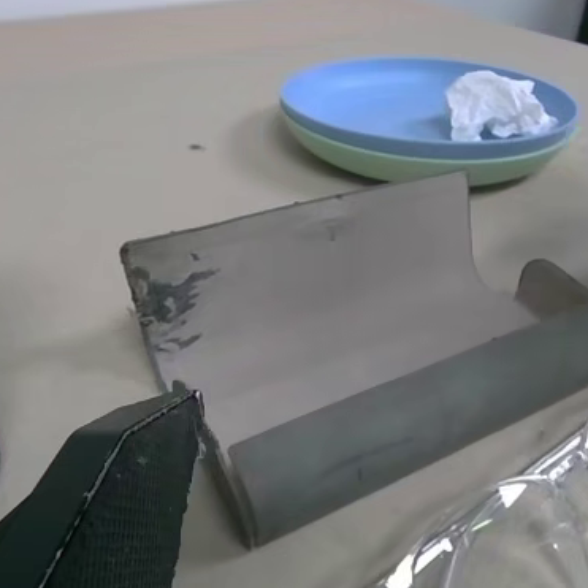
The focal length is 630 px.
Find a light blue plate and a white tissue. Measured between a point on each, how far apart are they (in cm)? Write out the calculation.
Light blue plate: pixel (379, 105), depth ≈ 43.4 cm
White tissue: pixel (484, 100), depth ≈ 37.9 cm
Offset in the image plane ≈ 6.5 cm
Depth offset = 43.4 − 37.9 = 5.5 cm
Straight-line distance = √(offset in the image plane² + depth offset²) = √(6.5² + 5.5²) = 8.5 cm
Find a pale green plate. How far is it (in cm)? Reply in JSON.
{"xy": [379, 165], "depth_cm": 33.9}
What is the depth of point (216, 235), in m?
0.217
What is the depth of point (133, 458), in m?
0.077
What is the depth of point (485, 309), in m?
0.267
